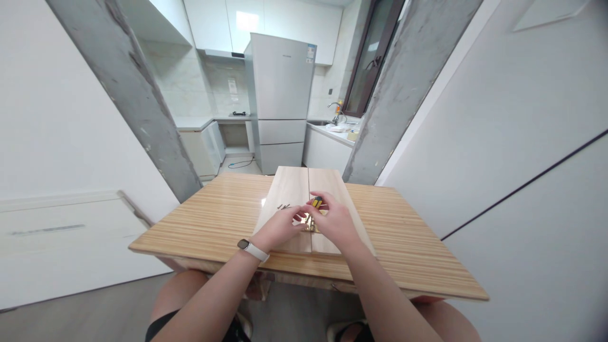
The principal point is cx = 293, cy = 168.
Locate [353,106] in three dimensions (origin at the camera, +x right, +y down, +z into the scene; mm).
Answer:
(812, -1123, 2022)

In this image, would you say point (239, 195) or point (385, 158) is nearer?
point (239, 195)

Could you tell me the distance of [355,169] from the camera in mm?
958

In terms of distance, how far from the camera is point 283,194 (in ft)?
1.964

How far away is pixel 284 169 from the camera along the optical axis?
810 millimetres

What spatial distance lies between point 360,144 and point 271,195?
2.157 feet

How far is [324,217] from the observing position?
301 mm

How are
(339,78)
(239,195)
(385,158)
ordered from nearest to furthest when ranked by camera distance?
1. (239,195)
2. (385,158)
3. (339,78)

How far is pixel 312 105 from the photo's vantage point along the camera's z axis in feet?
9.656

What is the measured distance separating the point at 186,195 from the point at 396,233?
776 mm

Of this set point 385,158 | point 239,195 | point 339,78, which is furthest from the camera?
point 339,78

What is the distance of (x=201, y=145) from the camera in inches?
59.50

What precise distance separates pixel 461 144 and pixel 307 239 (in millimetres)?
759

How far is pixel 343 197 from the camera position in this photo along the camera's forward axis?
59.7 cm

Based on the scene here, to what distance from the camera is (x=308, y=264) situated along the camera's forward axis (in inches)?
14.15

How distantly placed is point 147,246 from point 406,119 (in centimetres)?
104.6

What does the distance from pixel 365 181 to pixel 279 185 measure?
1.812ft

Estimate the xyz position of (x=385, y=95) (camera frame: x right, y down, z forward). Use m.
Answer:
(0.420, -0.445, 0.679)

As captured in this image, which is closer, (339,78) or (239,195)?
(239,195)

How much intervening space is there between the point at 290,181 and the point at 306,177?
0.095m

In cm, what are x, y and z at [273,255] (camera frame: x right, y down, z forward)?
(-5.3, 29.8, 38.3)

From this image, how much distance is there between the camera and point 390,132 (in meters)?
0.688

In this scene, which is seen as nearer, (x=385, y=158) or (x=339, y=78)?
(x=385, y=158)
